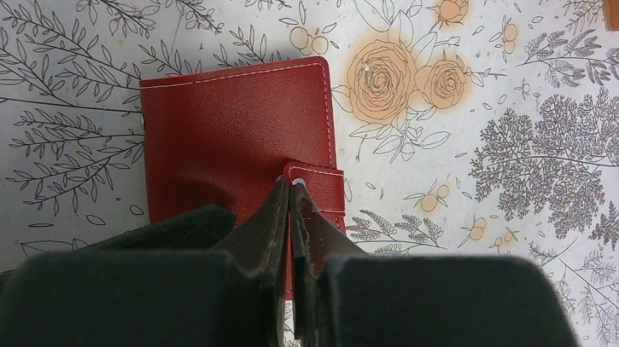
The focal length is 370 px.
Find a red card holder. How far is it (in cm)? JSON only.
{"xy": [238, 121], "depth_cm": 15.2}
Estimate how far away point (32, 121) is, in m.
0.132
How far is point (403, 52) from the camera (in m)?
0.184
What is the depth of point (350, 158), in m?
0.185
